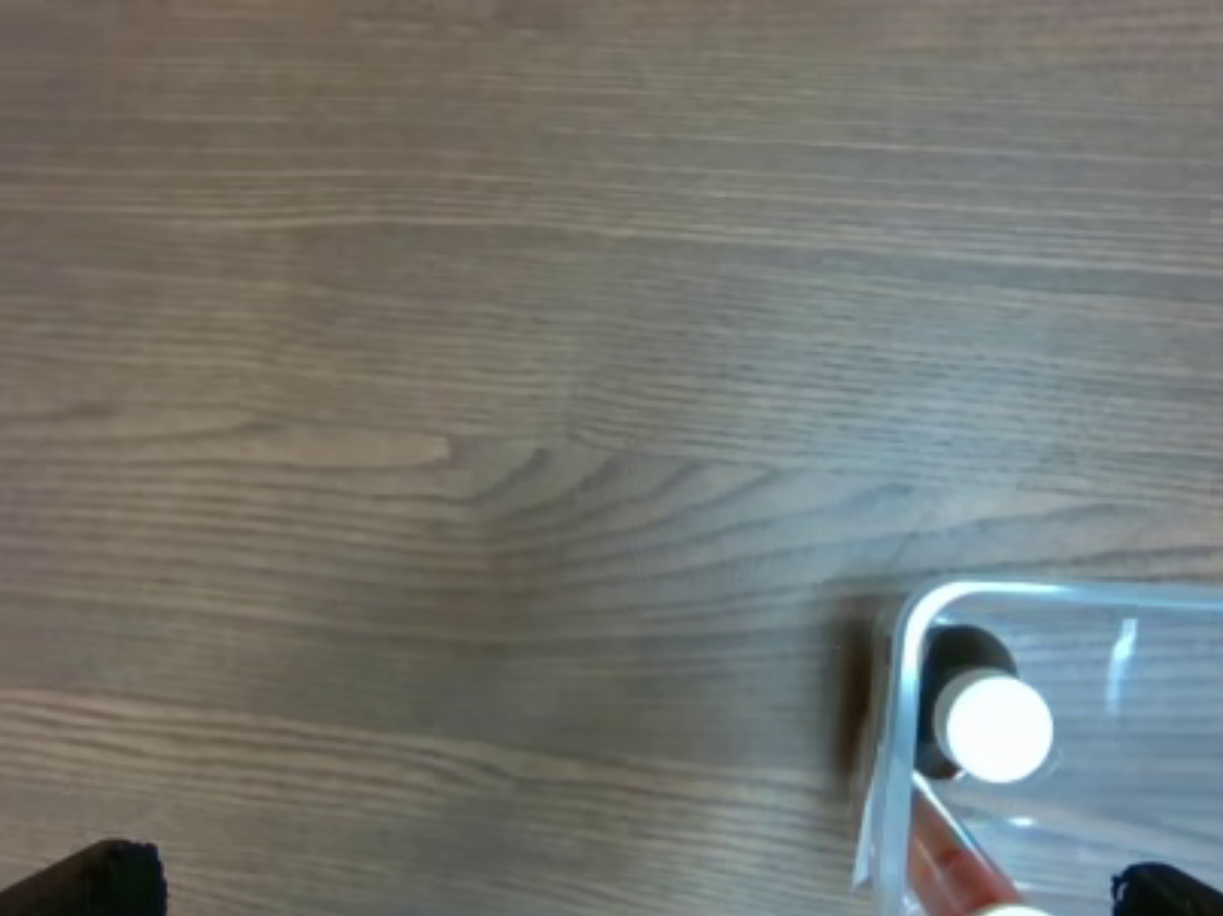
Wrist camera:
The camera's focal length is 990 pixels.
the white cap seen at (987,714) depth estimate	28 cm
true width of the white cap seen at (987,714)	3 cm
